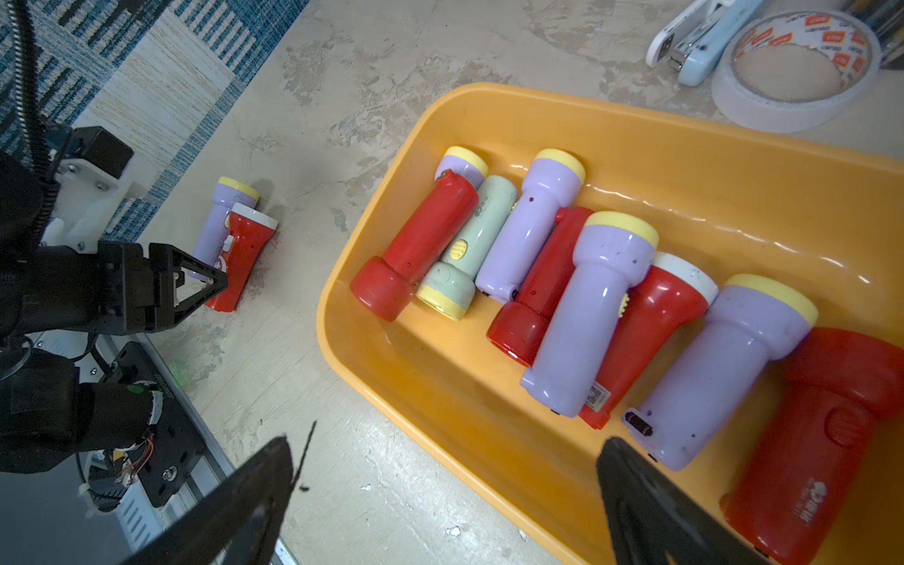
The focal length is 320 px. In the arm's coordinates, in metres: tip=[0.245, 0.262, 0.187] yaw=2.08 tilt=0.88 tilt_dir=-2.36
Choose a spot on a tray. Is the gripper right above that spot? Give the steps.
Tray: at (733, 161)
Going straight down, the gripper lands at: (516, 431)
Offset right in the picture ≈ 0.157 m
Offset up in the picture ≈ 0.155 m
Picture right, in the arm's axes = (cos(yaw), sin(yaw)) = (cos(2.08), sin(2.08)) = (-0.487, 0.873)
Picture up, in the arm's axes = (-sin(yaw), cos(yaw)) = (-0.873, -0.487)
Move = offset right × picture right + offset up × picture up = 0.157 × (-0.487, 0.873) + 0.155 × (-0.873, -0.487) = (-0.212, 0.062) m
Target = tip + move = (0.245, 0.262) + (-0.212, 0.062) = (0.033, 0.324) m
Distance to move = √((-0.212)² + 0.062²) = 0.221 m
Lined up (within 0.02 m)? 0.221 ≥ 0.02, so no
